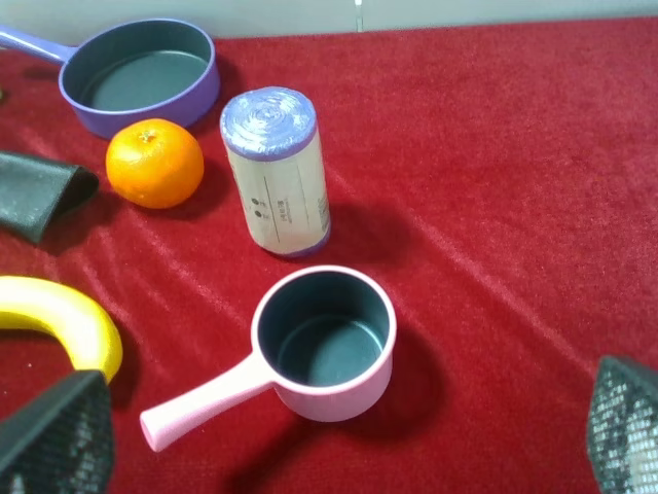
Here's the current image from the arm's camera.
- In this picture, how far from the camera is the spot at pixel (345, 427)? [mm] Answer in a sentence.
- The distance between the lens and the spot at pixel (345, 427) is 386 millimetres.
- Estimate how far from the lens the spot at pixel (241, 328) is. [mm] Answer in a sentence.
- In camera coordinates, the spot at pixel (241, 328) has a depth of 435 millimetres.
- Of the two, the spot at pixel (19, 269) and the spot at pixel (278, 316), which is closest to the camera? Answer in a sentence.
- In the depth comparison of the spot at pixel (19, 269) and the spot at pixel (278, 316), the closer one is the spot at pixel (278, 316).
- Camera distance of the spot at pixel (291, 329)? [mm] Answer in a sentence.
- Looking through the camera, the spot at pixel (291, 329) is about 422 millimetres away.
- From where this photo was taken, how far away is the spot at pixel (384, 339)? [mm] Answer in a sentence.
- Relative to the camera, the spot at pixel (384, 339) sits at a depth of 404 millimetres.
